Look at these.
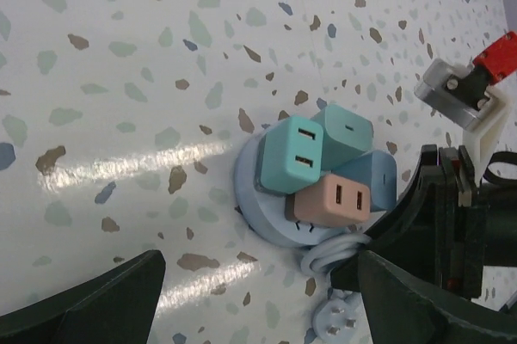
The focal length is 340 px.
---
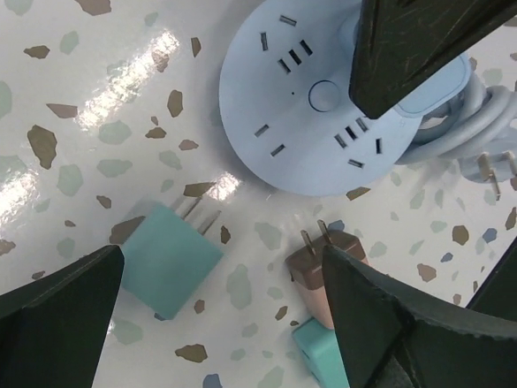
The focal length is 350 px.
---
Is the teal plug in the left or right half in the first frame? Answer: right
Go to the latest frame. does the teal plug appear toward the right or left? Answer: left
